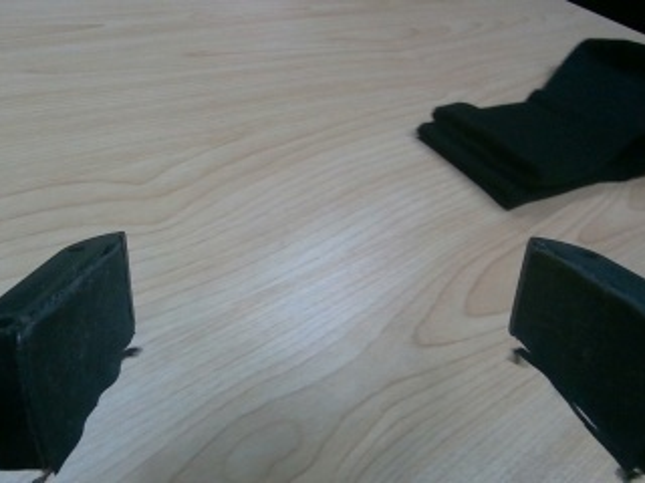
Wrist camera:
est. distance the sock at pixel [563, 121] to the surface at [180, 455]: 28.6 centimetres
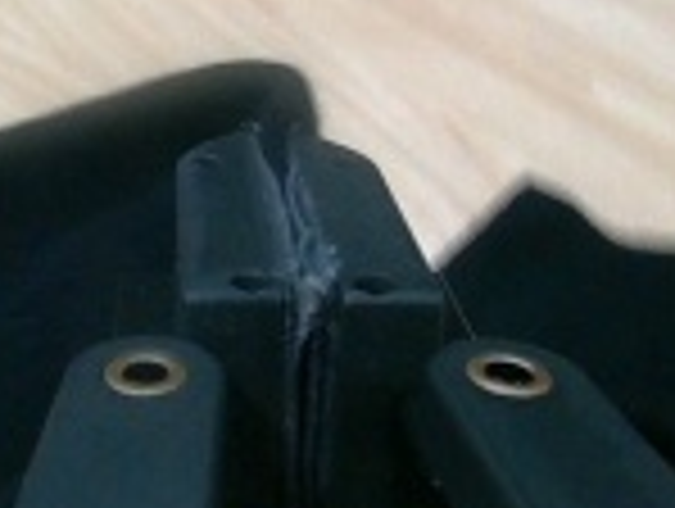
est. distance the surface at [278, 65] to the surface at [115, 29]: 8.1 centimetres
